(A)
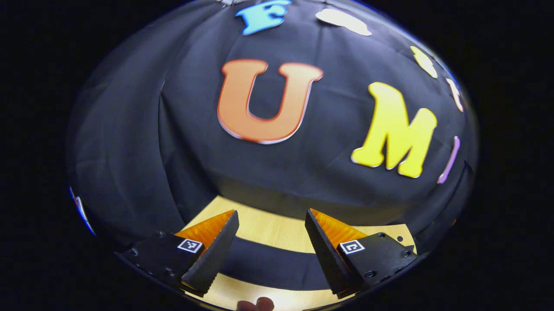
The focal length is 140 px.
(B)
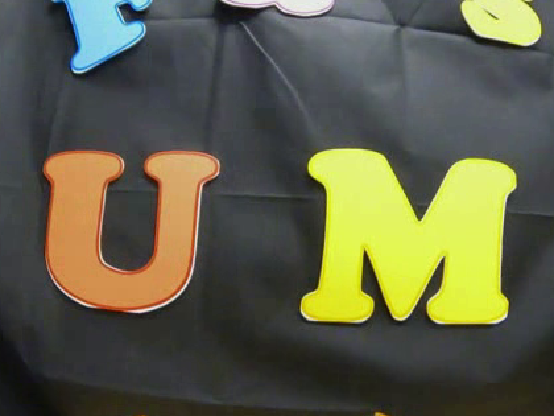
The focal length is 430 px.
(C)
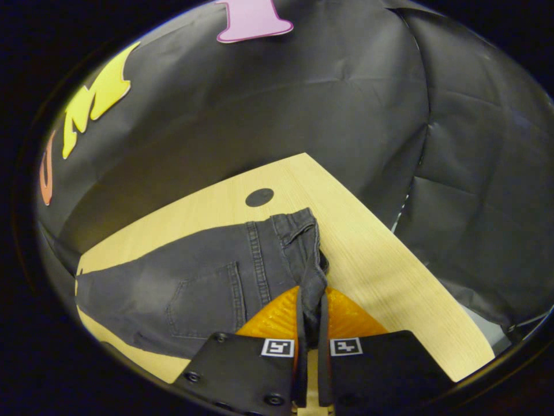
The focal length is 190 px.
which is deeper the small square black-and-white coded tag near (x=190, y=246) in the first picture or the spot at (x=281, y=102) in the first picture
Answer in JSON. {"result": "spot at (x=281, y=102) in the first picture"}
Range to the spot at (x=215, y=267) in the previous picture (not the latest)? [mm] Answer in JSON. {"result_mm": 621}
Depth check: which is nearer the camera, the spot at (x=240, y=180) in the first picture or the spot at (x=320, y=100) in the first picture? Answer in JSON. {"result": "spot at (x=320, y=100) in the first picture"}
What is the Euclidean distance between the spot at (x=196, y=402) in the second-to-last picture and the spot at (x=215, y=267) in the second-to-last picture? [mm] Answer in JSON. {"result_mm": 254}
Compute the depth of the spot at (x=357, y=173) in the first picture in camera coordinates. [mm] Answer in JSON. {"result_mm": 356}
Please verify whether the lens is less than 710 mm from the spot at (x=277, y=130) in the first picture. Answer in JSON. {"result": true}
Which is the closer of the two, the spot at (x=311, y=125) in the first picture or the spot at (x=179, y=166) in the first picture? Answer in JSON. {"result": "spot at (x=311, y=125) in the first picture"}
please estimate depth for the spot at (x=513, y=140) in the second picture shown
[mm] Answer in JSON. {"result_mm": 605}
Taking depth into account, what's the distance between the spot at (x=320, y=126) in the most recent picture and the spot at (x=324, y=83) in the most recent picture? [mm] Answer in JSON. {"result_mm": 124}
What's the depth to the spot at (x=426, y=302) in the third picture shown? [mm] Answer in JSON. {"result_mm": 107}
